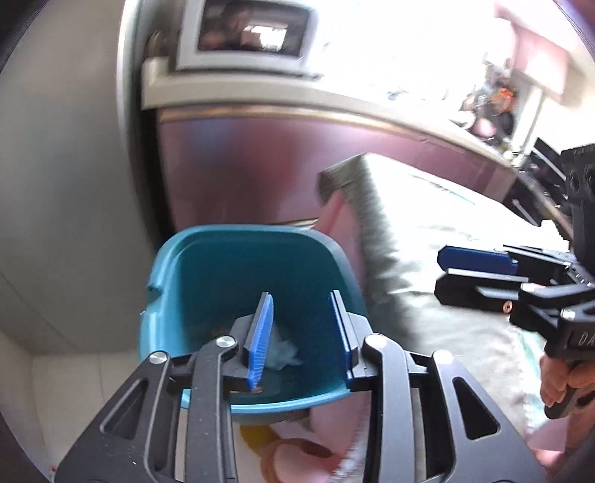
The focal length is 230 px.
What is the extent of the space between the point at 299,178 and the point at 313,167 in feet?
0.147

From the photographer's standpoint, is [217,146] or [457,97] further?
[457,97]

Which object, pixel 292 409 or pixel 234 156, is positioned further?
pixel 234 156

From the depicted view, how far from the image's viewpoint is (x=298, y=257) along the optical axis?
0.943 feet

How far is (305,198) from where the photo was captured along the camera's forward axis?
0.595 meters

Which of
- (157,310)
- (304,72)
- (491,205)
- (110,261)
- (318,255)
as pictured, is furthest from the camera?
(304,72)

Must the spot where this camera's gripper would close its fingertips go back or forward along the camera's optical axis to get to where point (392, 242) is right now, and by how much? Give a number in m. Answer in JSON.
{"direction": "forward", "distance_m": 0.083}

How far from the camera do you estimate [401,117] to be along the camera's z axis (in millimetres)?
514

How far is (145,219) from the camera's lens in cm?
36.0

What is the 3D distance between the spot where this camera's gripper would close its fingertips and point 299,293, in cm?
18.7

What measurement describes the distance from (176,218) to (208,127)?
0.225m

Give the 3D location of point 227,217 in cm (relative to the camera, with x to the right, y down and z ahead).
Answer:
(-17.6, -5.5, 53.7)

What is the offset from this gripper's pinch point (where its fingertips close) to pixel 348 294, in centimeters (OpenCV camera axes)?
(5.0, 2.1, 9.7)

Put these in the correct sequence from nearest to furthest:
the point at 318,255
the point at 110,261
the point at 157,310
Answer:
1. the point at 157,310
2. the point at 318,255
3. the point at 110,261

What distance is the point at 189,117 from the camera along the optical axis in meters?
0.334

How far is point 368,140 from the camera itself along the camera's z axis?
0.535 metres

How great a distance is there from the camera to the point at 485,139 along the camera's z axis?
4.397ft

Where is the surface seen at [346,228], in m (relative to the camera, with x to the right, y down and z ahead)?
(0.072, -0.018, 0.355)

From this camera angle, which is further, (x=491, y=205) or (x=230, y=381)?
(x=491, y=205)

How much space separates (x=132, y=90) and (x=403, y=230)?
17.19 inches

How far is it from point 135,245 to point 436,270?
1.568 feet

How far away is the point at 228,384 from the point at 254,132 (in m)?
0.438

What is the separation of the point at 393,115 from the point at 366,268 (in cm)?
48.1

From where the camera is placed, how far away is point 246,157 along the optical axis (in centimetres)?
44.6

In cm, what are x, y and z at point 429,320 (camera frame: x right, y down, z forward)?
(10.1, 6.3, 15.1)

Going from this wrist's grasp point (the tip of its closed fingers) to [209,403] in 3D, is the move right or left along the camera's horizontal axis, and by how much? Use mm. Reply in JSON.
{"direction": "left", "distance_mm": 26}

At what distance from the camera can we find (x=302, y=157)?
49.9 centimetres
